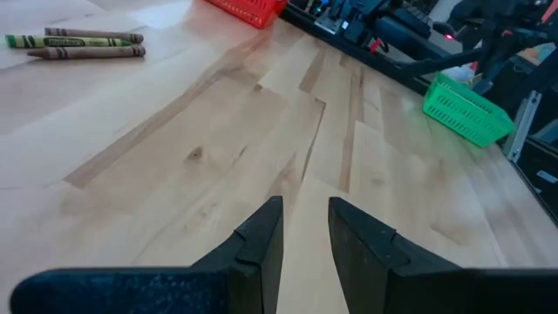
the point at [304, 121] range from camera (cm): 31.4
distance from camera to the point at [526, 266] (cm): 28.6
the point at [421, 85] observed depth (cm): 58.9
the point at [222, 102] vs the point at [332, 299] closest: point at [332, 299]
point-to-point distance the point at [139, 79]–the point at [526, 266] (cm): 41.8
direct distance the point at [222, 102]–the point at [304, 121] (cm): 9.2
